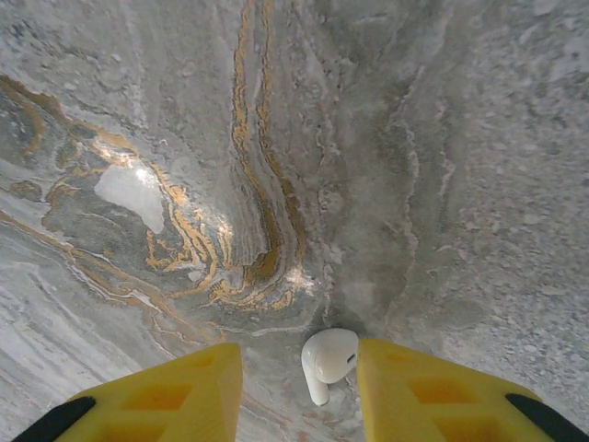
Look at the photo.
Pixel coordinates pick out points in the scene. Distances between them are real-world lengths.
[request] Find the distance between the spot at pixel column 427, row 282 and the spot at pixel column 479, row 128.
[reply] Around 4.2 cm, point to point.
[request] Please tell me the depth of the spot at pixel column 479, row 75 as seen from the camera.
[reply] I'd say 7.4 cm.
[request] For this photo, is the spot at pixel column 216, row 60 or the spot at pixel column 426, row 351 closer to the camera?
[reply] The spot at pixel column 216, row 60 is closest.
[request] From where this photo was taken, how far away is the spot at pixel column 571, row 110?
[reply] It's roughly 7.5 cm from the lens.
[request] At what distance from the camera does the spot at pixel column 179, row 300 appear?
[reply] The depth is 11.4 cm.
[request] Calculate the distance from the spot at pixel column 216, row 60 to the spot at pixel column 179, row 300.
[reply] Roughly 7.3 cm.
